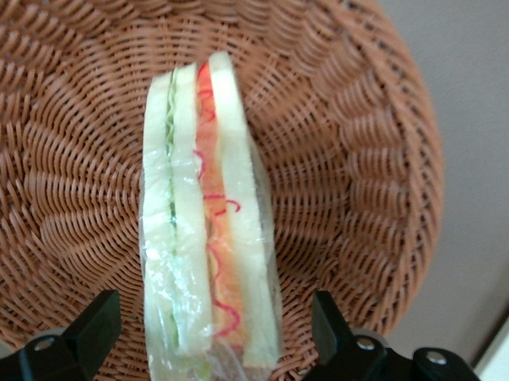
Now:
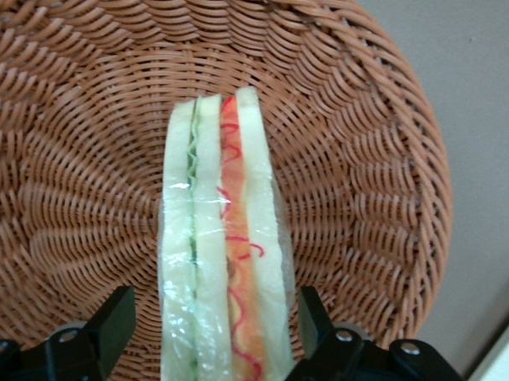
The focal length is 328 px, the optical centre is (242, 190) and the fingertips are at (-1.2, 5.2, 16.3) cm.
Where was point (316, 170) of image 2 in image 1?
[303, 133]
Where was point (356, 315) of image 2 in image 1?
[358, 278]
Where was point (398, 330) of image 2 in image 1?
[399, 287]
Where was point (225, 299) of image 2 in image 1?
[204, 255]
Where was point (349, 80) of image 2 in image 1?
[321, 32]
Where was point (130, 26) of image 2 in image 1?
[104, 6]
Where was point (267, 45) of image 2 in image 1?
[238, 8]
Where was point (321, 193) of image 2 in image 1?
[311, 156]
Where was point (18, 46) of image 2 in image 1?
[0, 37]
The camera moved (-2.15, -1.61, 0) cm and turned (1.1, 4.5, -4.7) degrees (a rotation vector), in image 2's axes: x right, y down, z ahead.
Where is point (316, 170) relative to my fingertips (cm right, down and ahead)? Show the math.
Same point in image 1: (303, 133)
Lens distortion: small
Corrected for the turn = (303, 133) rotated by (-1.1, -4.5, 4.7) degrees = (281, 144)
Shift in x = 281 − 316 = -35 px
Pixels from centre = 281 − 242 = 39 px
Depth = (focal length × move right − pixels from centre × move ahead) / shift = (328 × (-2.15) − 39 × 0) / (-35) = (-705.2 − 0) / (-35) = -705.2 / (-35) = 20.1 cm
Right of the camera = (x − centre x) × depth / focal length = (316 − 242) × 20.1 / 328 = 4.5 cm
Down from the camera = (y − centre y) × depth / focal length = (170 − 190) × 20.1 / 328 = -1.2 cm
Offset = (right, down, depth) − fingertips = (4.5, -1.2, 20.1) − (-1.2, 5.2, 16.3) = (5.7, -6.4, 3.8) cm
Between the fingers? no
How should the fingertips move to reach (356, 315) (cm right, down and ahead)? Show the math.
Same point in image 1: (358, 278)
Lens distortion: small
Corrected for the turn = (358, 278) rotated by (-1.1, -4.5, 4.7) degrees = (323, 291)
Shift in x = 323 − 356 = -33 px
Pixels from centre = 323 − 242 = 81 px
Depth = (focal length × move right − pixels from centre × move ahead) / shift = (328 × (-2.15) − 81 × 0) / (-33) = (-705.2 − 0) / (-33) = -705.2 / (-33) = 21.4 cm
Right of the camera = (x − centre x) × depth / focal length = (356 − 242) × 21.4 / 328 = 7.4 cm
Down from the camera = (y − centre y) × depth / focal length = (315 − 190) × 21.4 / 328 = 8.2 cm
Offset = (right, down, depth) − fingertips = (7.4, 8.2, 21.4) − (-1.2, 5.2, 16.3) = (8.6, 3.0, 5.1) cm
Between the fingers? no
